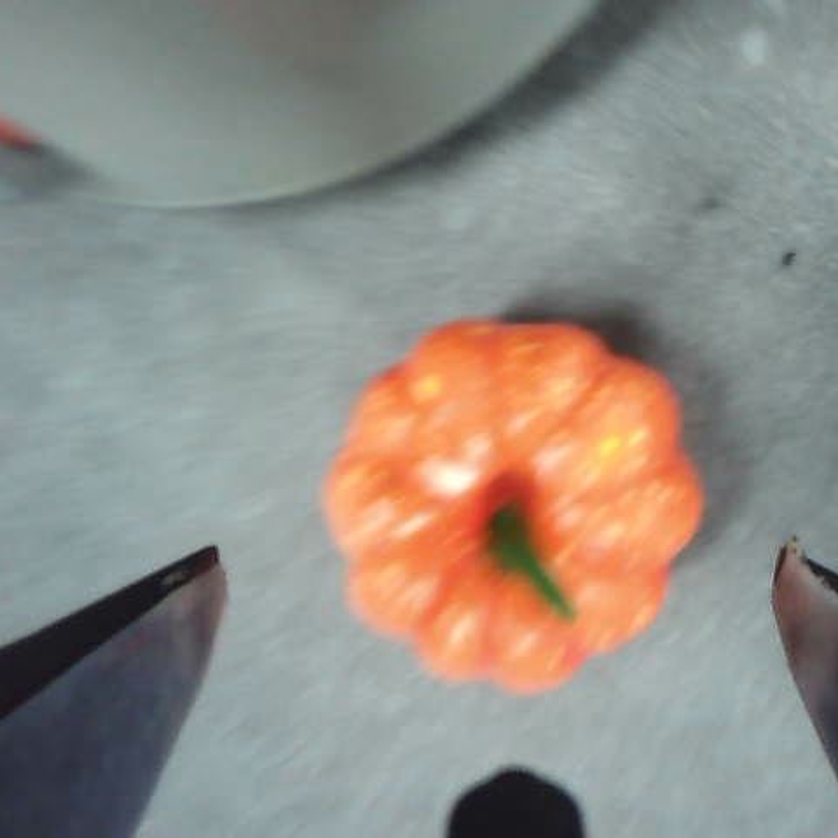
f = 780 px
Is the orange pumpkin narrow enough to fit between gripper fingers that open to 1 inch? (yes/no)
No.

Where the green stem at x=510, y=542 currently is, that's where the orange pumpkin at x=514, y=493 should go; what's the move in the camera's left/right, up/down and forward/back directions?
Left: 0.0 inches; down: 0.4 inches; back: 0.0 inches.

